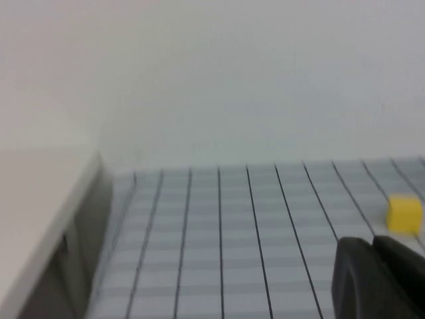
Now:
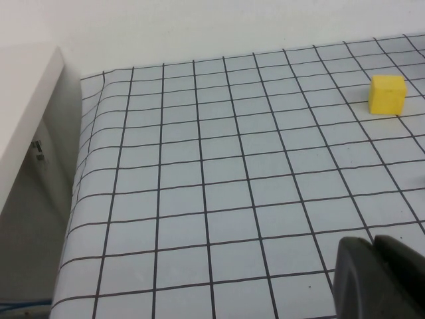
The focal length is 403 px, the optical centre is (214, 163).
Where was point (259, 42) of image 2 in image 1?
[282, 156]
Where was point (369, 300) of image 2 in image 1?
on the gripper
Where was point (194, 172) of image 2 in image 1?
[213, 279]
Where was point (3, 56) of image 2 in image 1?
[48, 155]
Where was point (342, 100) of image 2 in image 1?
[361, 216]
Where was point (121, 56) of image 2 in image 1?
[154, 161]
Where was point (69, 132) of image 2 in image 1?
[95, 227]
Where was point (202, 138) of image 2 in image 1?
[223, 244]
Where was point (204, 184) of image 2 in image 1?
[223, 293]
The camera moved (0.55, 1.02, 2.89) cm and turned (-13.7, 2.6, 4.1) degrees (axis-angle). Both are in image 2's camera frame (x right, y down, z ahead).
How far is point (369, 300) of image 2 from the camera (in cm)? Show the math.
In image 1: it moves with the camera, so can't triangulate
Estimated depth ≈ 8.5 cm
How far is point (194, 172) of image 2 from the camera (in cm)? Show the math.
In image 1: (213, 279)
Lens distortion: small
Corrected for the turn = (213, 279) rotated by (13.7, -2.6, -4.1) degrees = (200, 180)
Shift in y = 180 - 172 = 8 px, too small to triangulate
Estimated depth ≈ 48.0 cm
